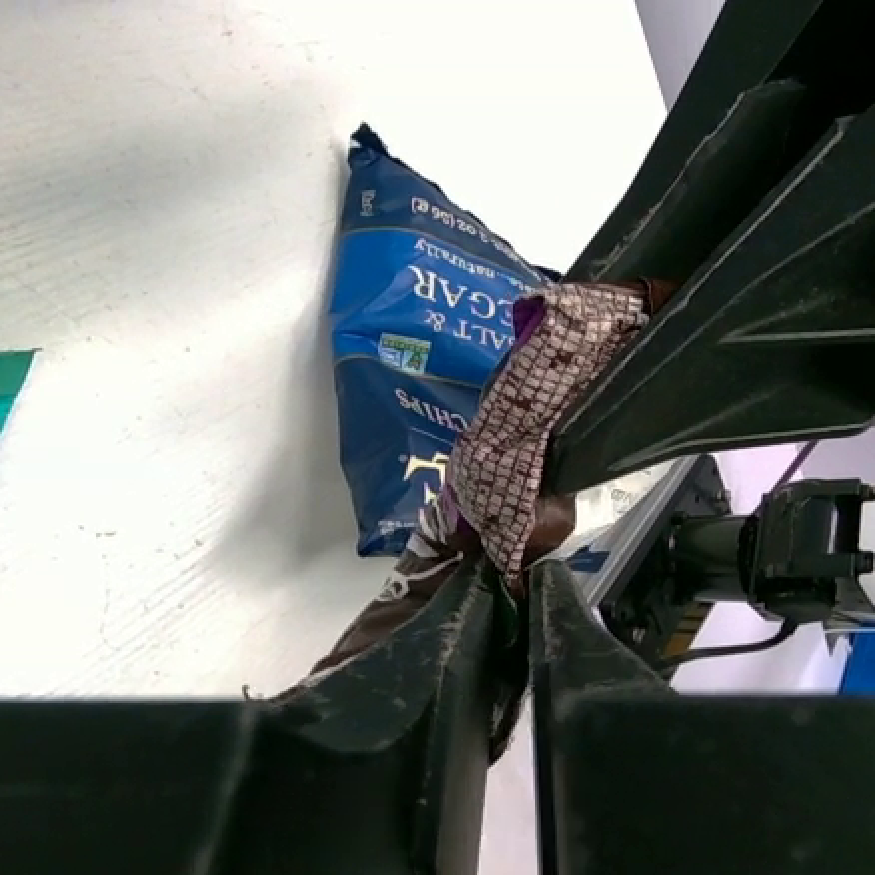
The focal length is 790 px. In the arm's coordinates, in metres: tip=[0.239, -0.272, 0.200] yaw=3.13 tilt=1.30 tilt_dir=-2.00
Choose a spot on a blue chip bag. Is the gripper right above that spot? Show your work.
Blue chip bag: pixel (410, 340)
Where the gripper would land: (73, 599)
Gap right in the image ≈ 0.104 m
Gap up in the image ≈ 0.112 m
Image right, in the arm's axes = (cos(yaw), sin(yaw)) = (cos(3.13), sin(3.13)) = (-1.000, 0.012)
Image up, in the arm's axes = (-sin(yaw), cos(yaw)) = (-0.012, -1.000)
Move = gap right · image right + gap up · image up = 0.104 · (-1.000, 0.012) + 0.112 · (-0.012, -1.000) = (-0.105, -0.111) m
New position = tip + move = (0.239, -0.272) + (-0.105, -0.111) = (0.134, -0.383) m
Distance to move = √((-0.105)² + (-0.111)²) = 0.153 m
Lined up (within 0.02 m)? 0.153 ≥ 0.02, so no
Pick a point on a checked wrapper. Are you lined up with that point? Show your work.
Checked wrapper: pixel (548, 390)
Where the gripper would land: (73, 599)
Gap right in the image ≈ -0.020 m, ignoring height (the point only appears right of the landing spot because of the viewpoint)
Gap up in the image ≈ 0.028 m
Image right, in the arm's axes = (cos(yaw), sin(yaw)) = (cos(3.13), sin(3.13)) = (-1.000, 0.012)
Image up, in the arm's axes = (-sin(yaw), cos(yaw)) = (-0.012, -1.000)
Move = gap right · image right + gap up · image up = -0.020 · (-1.000, 0.012) + 0.028 · (-0.012, -1.000) = (0.020, -0.028) m
New position = tip + move = (0.239, -0.272) + (0.020, -0.028) = (0.259, -0.300) m
Distance to move = √(0.020² + (-0.028)²) = 0.034 m
Lined up (within 0.02 m)? 0.034 ≥ 0.02, so no
